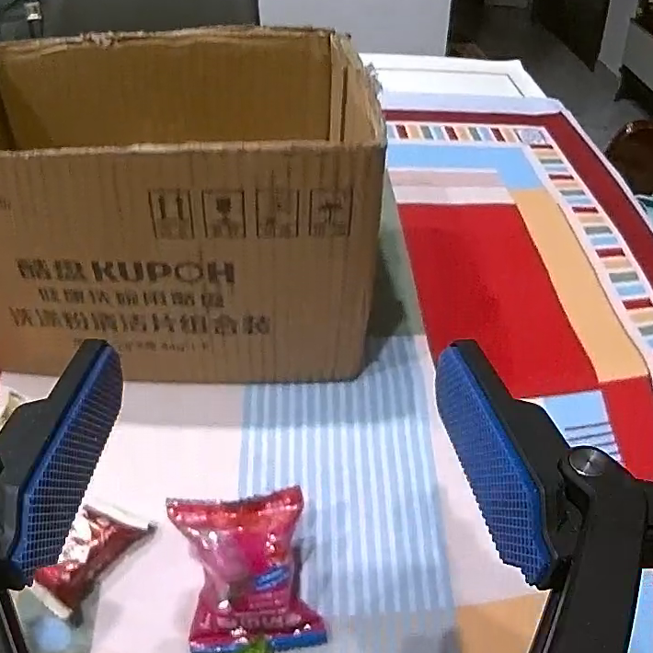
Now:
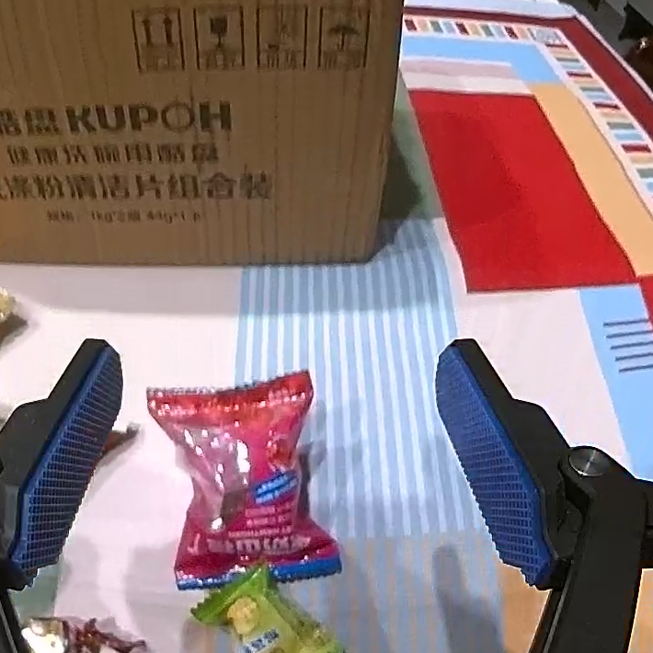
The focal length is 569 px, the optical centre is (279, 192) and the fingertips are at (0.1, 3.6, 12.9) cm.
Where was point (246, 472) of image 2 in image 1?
[248, 565]
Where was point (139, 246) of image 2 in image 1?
[154, 367]
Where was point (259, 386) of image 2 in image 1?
[259, 499]
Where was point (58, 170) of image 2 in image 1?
[84, 308]
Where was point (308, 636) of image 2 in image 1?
out of view
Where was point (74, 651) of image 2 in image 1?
out of view
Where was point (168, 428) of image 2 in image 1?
[184, 529]
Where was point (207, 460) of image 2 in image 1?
[216, 554]
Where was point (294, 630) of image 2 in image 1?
out of view
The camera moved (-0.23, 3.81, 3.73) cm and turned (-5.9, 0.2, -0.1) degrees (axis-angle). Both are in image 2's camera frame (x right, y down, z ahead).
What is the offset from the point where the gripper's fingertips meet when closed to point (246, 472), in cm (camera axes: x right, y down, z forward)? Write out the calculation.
In image 1: (248, 565)
Lens distortion: too large to triangulate
Depth by eye: about 16.8 cm
Right of the camera: about -1.1 cm
Down from the camera: about 9.0 cm
Offset = (right, down, depth) - fingertips = (-1.1, 9.0, 16.8) - (0.1, 3.6, 12.9) = (-1.2, 5.4, 3.9) cm
Between the fingers? no
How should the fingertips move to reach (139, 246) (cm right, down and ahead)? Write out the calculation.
In image 1: (154, 367)
Lens distortion: too large to triangulate
Depth by eye: about 25.9 cm
Right of the camera = (x - centre x) * depth / focal length = (139 - 279) * 25.9 / 569 = -6.4 cm
Down from the camera = (y - centre y) * depth / focal length = (246 - 192) * 25.9 / 569 = 2.5 cm
Offset = (right, down, depth) - fingertips = (-6.4, 2.5, 25.9) - (0.1, 3.6, 12.9) = (-6.5, -1.1, 13.0) cm
Between the fingers? no
